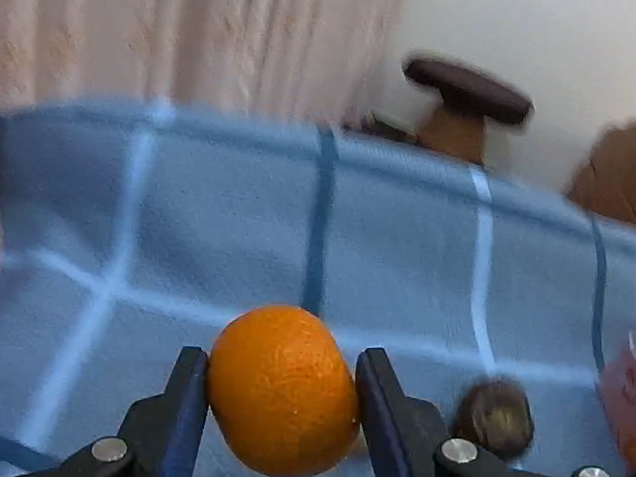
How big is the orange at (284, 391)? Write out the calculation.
True size ≈ 3.4 cm
Edge pixels: (217, 424), (346, 363)
Apparent size = √((346 − 217)² + (424 − 363)²) = 143 px
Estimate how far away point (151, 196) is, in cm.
24.9
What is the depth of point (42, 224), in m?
0.249
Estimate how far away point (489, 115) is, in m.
1.814
